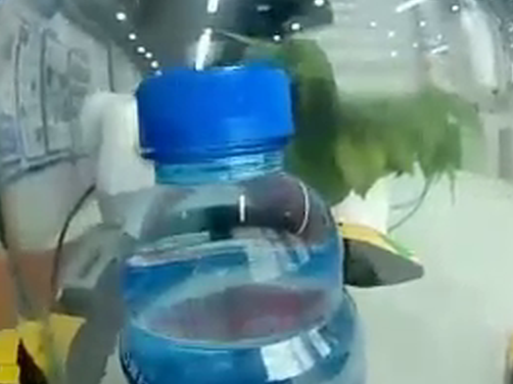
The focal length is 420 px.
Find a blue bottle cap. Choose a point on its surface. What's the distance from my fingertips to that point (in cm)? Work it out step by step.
Where the fingertips would meet: at (316, 306), depth ≈ 12.8 cm
Blue bottle cap: at (222, 110), depth ≈ 9.1 cm
Forward = object depth − fingertip depth = 9.1 − 12.8 = -3.7 cm
Right of the fingertips ≈ -2.4 cm
Down from the fingertips ≈ -6.1 cm
Total distance = √(forward² + right² + down²) = √((-3.7)² + (-2.4)² + (-6.1)²) = 7.5 cm
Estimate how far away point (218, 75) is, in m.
0.09
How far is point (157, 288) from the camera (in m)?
0.09
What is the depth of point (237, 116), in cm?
9.2
